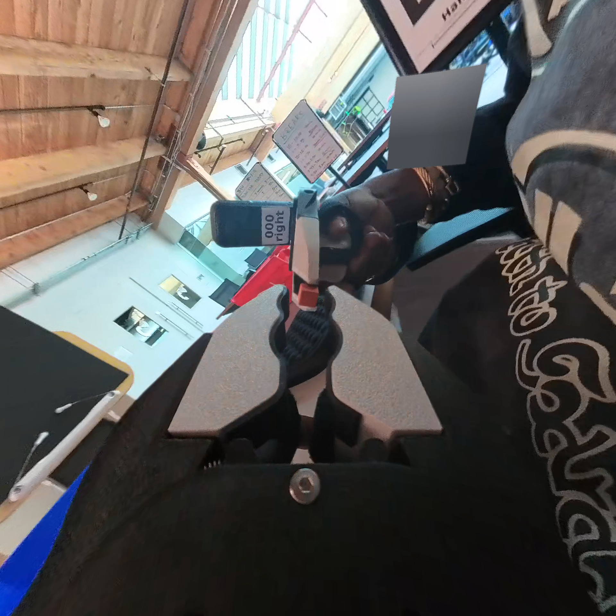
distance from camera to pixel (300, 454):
19.1 centimetres
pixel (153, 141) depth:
428.1 centimetres
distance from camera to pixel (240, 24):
322.8 centimetres
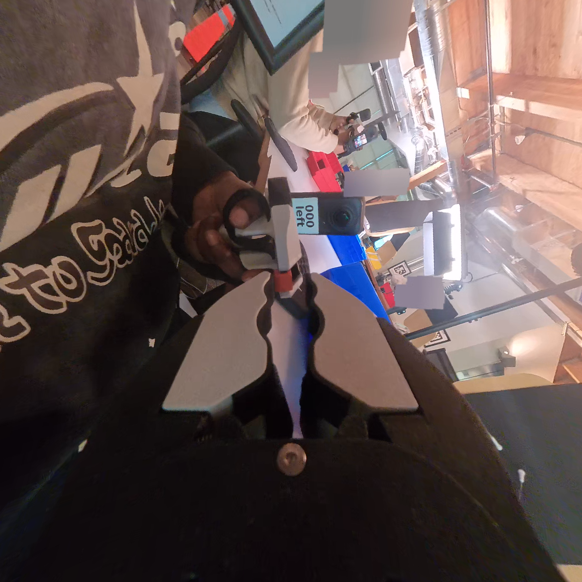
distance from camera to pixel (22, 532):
8.9 centimetres
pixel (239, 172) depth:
90.3 centimetres
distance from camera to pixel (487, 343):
440.0 centimetres
